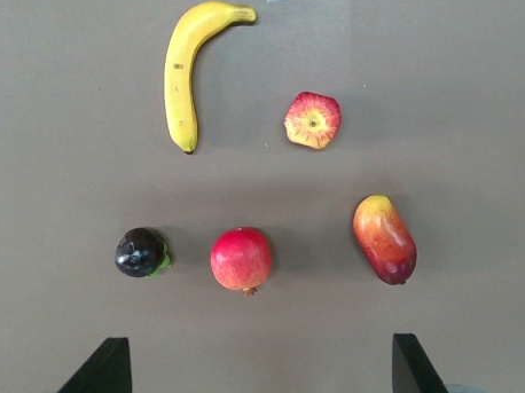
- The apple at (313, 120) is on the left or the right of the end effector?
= right
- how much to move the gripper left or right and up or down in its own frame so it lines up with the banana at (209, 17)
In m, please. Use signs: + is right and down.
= [-0.086, -0.216]
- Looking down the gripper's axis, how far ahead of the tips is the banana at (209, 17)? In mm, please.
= 368
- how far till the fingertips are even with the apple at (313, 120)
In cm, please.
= 35.1
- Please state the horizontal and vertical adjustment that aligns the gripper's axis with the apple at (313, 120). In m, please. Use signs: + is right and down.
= [0.034, -0.097]
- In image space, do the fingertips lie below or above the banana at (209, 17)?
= below
